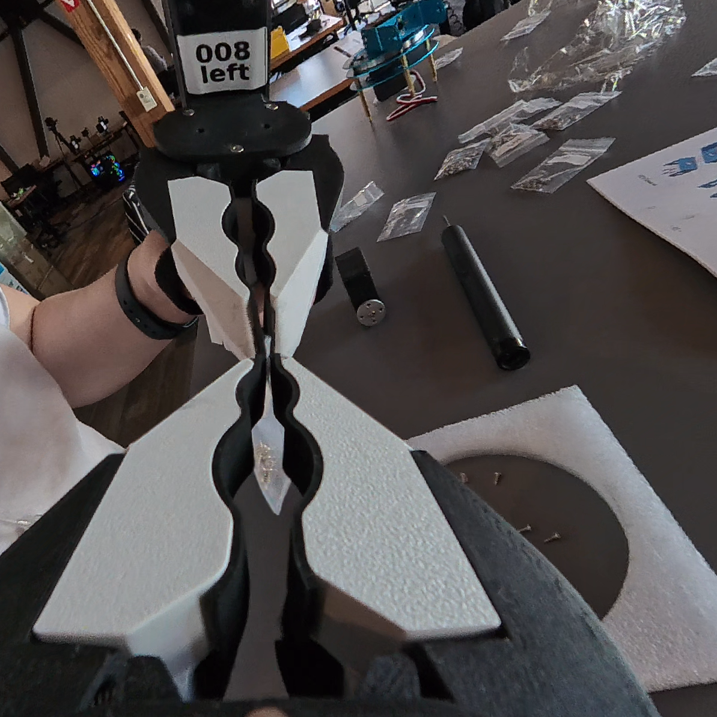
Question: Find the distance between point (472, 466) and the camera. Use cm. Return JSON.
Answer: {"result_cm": 23.9}

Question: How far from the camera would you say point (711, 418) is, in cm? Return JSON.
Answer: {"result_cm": 22.2}

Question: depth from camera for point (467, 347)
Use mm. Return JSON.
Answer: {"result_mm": 304}

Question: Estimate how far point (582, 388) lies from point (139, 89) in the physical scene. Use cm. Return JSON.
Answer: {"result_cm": 390.8}

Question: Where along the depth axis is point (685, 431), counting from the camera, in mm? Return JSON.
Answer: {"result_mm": 220}

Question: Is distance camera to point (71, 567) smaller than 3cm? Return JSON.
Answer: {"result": false}

